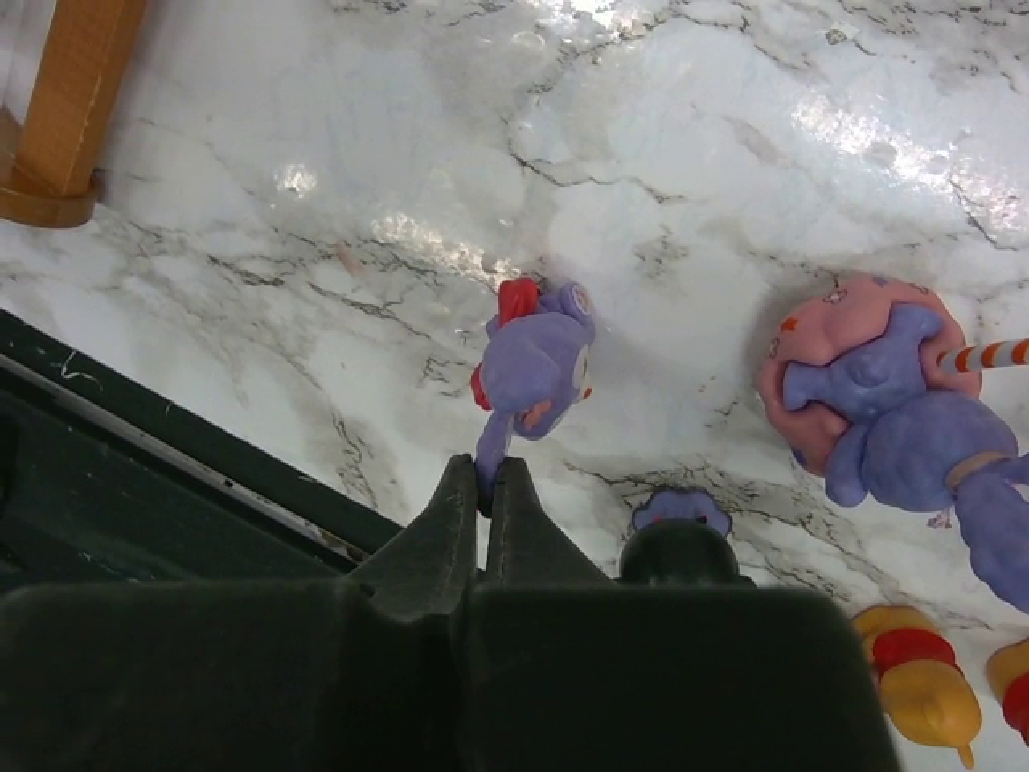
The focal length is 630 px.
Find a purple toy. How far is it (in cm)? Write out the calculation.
Location: (695, 505)
Opposite edges: (639, 507), (726, 514)
Apparent size = √((726 − 639)² + (514 − 507)²) = 87 px
Actual size ≈ 3.0 cm
Depth = focal length × actual size ÷ apparent size = 630 × 3.0 ÷ 87 = 21.7 cm
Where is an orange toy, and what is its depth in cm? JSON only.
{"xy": [930, 703], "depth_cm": 18.8}
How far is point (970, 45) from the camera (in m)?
0.163
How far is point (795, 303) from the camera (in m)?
0.195
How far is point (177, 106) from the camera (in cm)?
21.3
